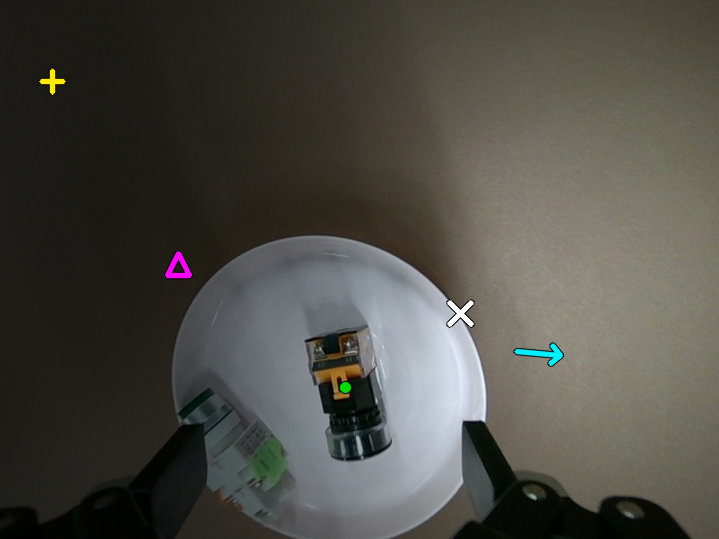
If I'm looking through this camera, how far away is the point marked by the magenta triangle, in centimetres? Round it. 27 centimeters
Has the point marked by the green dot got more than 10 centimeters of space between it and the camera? yes
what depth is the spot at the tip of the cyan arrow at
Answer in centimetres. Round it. 24 centimeters
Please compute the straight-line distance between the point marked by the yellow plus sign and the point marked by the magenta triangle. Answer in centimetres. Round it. 14 centimeters
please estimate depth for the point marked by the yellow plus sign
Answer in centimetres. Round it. 27 centimeters
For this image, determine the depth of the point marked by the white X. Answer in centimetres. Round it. 25 centimeters
